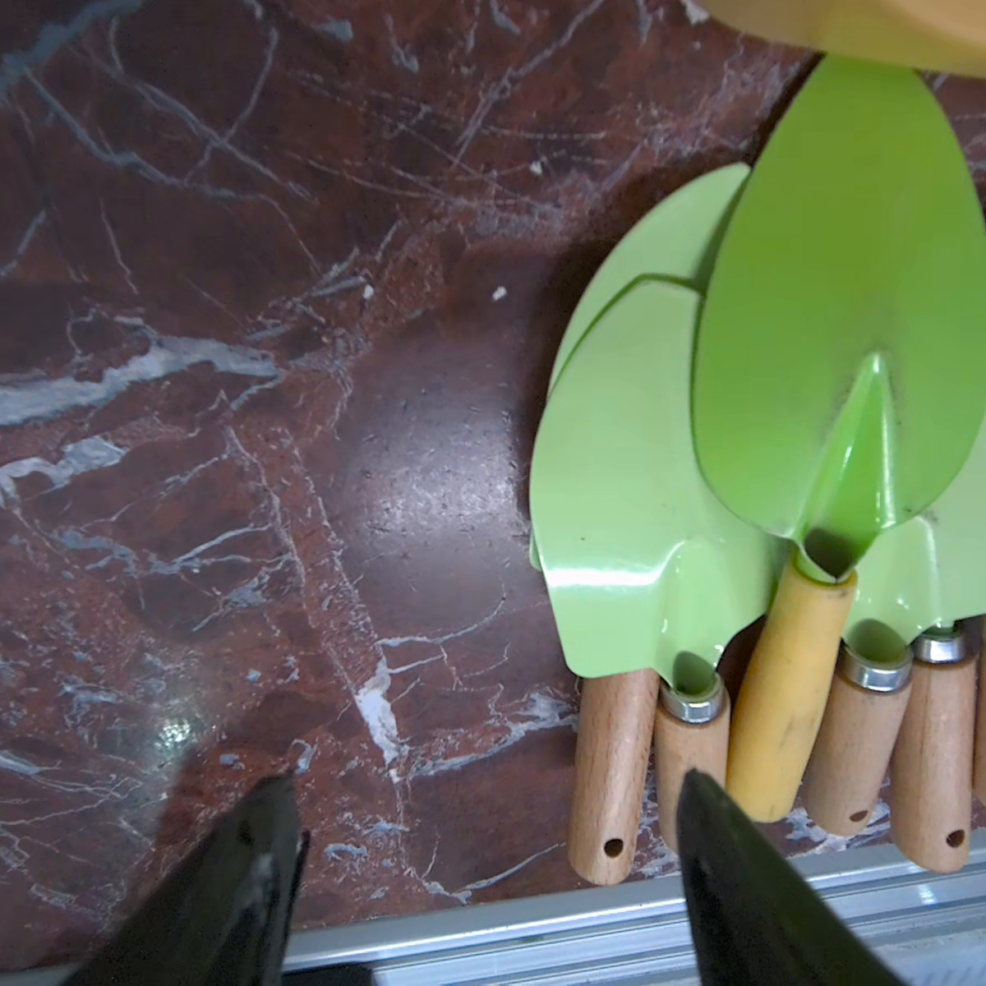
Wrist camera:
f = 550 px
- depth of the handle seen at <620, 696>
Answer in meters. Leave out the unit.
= 0.160
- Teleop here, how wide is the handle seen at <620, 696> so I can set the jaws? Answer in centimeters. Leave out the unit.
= 2.1
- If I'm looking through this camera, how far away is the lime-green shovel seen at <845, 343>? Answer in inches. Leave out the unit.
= 4.9
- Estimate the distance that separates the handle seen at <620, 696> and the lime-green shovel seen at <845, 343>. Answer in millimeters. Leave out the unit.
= 103
